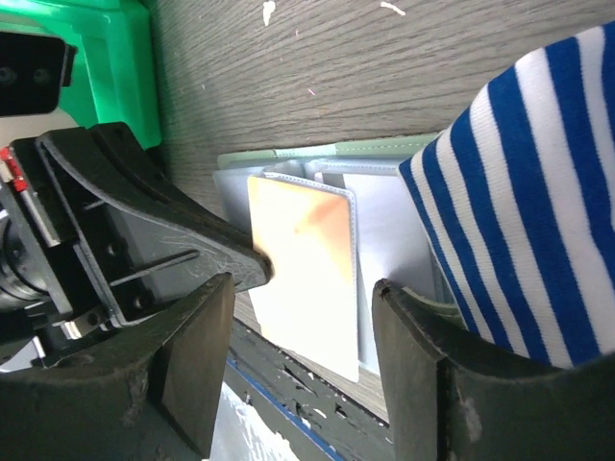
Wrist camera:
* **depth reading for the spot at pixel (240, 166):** 22.5 centimetres
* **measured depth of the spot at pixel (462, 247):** 8.3 centimetres
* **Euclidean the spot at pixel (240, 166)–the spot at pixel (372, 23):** 11.8 centimetres
